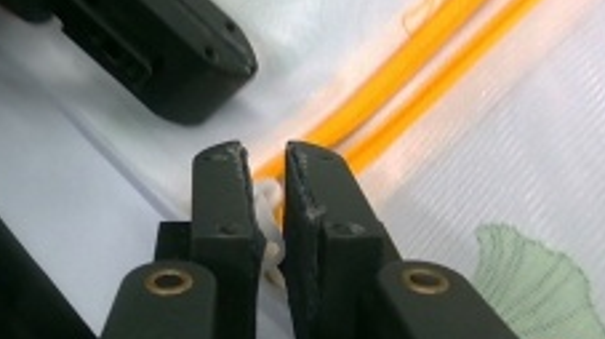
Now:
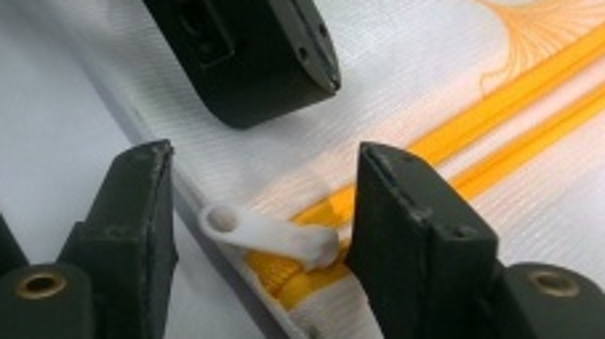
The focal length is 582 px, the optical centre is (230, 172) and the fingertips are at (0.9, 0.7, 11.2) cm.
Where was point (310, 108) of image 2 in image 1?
[242, 92]
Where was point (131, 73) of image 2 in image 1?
[97, 105]
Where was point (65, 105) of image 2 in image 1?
[55, 145]
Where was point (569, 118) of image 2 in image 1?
[497, 28]
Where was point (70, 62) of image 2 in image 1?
[52, 110]
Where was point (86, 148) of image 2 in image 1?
[78, 176]
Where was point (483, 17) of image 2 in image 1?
out of view
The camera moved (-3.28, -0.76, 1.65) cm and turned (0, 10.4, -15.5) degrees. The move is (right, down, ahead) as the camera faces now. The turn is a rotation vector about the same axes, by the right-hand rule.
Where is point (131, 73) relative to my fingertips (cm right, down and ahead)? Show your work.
In image 1: (97, 105)
Lens distortion: small
Corrected for the turn = (97, 105) rotated by (0, -10.4, 15.5) degrees = (6, 51)
Parallax in x = 6 − 131 = -125 px
Pixels from centre = 6 − 230 = -224 px
Depth = (focal length × move right − pixels from centre × move ahead) ÷ parallax = (582 × (-3.28) − (-224) × 1.65) ÷ (-125) = (-1908.96 − (-369.6)) ÷ (-125) = -1539.36 ÷ (-125) = 12.3 cm
Right of the camera = (x − centre x) × depth ÷ focal length = (131 − 230) × 12.3 ÷ 582 = -2.1 cm
Down from the camera = (y − centre y) × depth ÷ focal length = (73 − 172) × 12.3 ÷ 582 = -2.1 cm
Offset = (right, down, depth) − fingertips = (-2.1, -2.1, 12.3) − (0.9, 0.7, 11.2) = (-3.0, -2.8, 1.1) cm
If I closed now, would that point be between the fingertips? no
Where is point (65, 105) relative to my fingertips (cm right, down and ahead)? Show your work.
In image 1: (55, 145)
Lens distortion: small
Corrected for the turn = (55, 145) rotated by (0, -10.4, 15.5) degrees = (-52, 79)
Parallax in x = -52 − 65 = -117 px
Pixels from centre = -52 − 230 = -282 px
Depth = (focal length × move right − pixels from centre × move ahead) ÷ parallax = (582 × (-3.28) − (-282) × 1.65) ÷ (-117) = (-1908.96 − (-465.3)) ÷ (-117) = -1443.66 ÷ (-117) = 12.3 cm
Right of the camera = (x − centre x) × depth ÷ focal length = (65 − 230) × 12.3 ÷ 582 = -3.5 cm
Down from the camera = (y − centre y) × depth ÷ focal length = (105 − 172) × 12.3 ÷ 582 = -1.4 cm
Offset = (right, down, depth) − fingertips = (-3.5, -1.4, 12.3) − (0.9, 0.7, 11.2) = (-4.4, -2.1, 1.1) cm
If I closed now, would that point be between the fingertips? no
